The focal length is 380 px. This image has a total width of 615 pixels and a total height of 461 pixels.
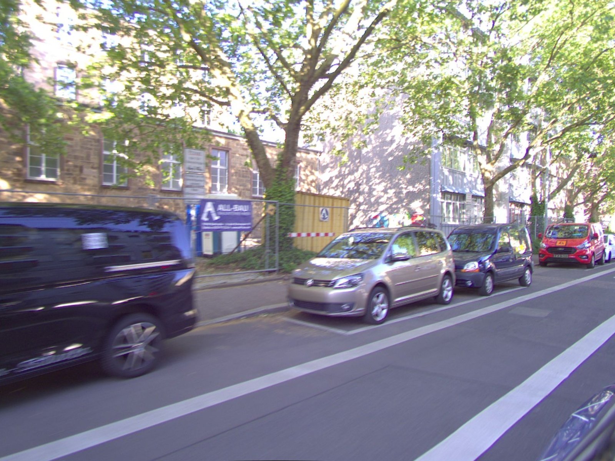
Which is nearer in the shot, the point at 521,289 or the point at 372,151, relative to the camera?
the point at 521,289

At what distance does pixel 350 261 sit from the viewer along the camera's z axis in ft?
21.8

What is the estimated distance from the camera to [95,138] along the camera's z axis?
20.7m

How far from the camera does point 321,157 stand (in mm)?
33648

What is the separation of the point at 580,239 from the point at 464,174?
12.2 meters

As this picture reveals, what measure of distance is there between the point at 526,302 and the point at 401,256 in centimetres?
362

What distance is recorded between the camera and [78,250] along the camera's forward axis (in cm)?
353

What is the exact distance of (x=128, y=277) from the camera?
3865 millimetres

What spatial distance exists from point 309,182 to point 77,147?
1813 centimetres

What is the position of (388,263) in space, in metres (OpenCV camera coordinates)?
(1.40, 0.55, 6.78)

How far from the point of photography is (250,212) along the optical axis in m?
9.81

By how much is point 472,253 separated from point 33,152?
2086 cm

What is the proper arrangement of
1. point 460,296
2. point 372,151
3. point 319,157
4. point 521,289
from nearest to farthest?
point 460,296 → point 521,289 → point 372,151 → point 319,157

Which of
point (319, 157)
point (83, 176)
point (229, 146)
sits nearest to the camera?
point (83, 176)

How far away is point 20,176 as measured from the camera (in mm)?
18201

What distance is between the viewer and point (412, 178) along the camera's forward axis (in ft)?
90.1

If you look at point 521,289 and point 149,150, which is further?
point 149,150

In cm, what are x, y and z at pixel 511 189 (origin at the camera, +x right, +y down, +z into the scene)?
(1800, -350, 3541)

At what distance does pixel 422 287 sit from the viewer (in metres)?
7.58

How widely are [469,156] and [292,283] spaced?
2632 cm

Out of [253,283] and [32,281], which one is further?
[253,283]

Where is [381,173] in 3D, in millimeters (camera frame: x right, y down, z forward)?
(5577, -4153, 29302)

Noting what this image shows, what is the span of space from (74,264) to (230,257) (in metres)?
8.00
